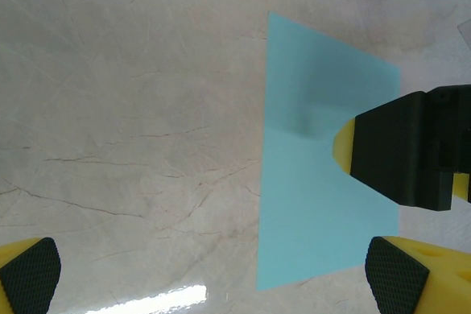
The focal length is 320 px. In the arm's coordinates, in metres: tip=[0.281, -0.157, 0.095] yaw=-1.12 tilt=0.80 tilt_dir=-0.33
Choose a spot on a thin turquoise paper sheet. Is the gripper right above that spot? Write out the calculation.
Thin turquoise paper sheet: pixel (321, 217)
Where the gripper would land: (117, 216)
Offset right in the picture ≈ 0.162 m
Offset up in the picture ≈ -0.018 m
Picture right, in the arm's axes = (cos(yaw), sin(yaw)) = (cos(-1.12), sin(-1.12)) = (0.436, -0.900)
Picture up, in the arm's axes = (-sin(yaw), cos(yaw)) = (0.900, 0.436)
Move = offset right · picture right + offset up · picture up = 0.162 · (0.436, -0.900) + (-0.018) · (0.900, 0.436) = (0.054, -0.154) m
Goal = tip + move = (0.281, -0.157) + (0.054, -0.154) = (0.335, -0.311) m
Distance to move = √(0.054² + (-0.154)²) = 0.163 m
Lined up (within 0.02 m)? 0.163 ≥ 0.02, so no
